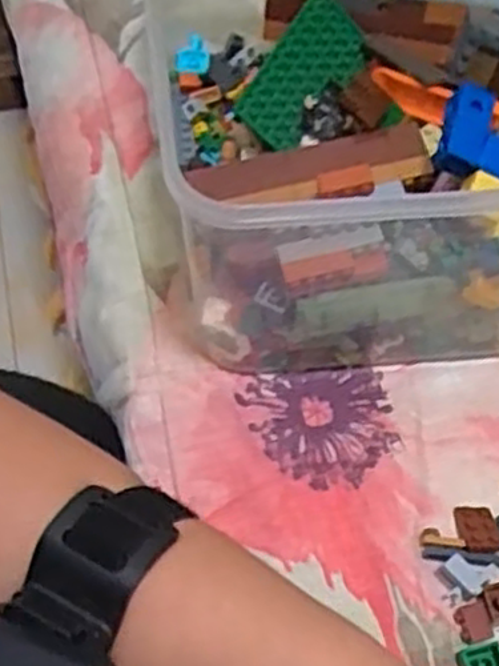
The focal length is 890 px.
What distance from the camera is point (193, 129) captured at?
48.4 centimetres

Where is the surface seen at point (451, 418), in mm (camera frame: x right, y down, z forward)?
(93, 40, 405)

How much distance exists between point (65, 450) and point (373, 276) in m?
0.174

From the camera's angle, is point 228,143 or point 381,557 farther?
point 228,143

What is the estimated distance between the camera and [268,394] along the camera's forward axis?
412mm

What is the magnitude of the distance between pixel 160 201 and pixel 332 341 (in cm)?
12.0

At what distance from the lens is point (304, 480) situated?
0.386 meters

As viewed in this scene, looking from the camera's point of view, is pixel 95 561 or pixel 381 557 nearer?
pixel 95 561

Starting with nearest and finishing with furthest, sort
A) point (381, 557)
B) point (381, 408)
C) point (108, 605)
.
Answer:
point (108, 605) < point (381, 557) < point (381, 408)

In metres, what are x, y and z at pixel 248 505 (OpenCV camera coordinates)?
(-0.001, 0.074, 0.375)

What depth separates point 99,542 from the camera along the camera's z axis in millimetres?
277

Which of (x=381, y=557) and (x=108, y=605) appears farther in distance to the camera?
(x=381, y=557)

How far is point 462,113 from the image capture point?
0.391 meters

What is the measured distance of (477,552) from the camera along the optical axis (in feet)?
1.179

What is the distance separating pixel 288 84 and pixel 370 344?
142mm

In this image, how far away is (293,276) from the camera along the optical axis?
41.5cm

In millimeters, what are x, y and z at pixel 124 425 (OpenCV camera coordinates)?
(-56, 43, 404)

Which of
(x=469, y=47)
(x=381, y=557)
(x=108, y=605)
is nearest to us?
(x=108, y=605)

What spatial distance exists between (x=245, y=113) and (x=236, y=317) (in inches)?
4.06

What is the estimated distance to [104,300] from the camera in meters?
0.447

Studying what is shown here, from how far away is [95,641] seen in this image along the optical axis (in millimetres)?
272

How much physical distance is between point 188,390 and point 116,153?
15.1 centimetres

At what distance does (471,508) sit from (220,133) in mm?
232
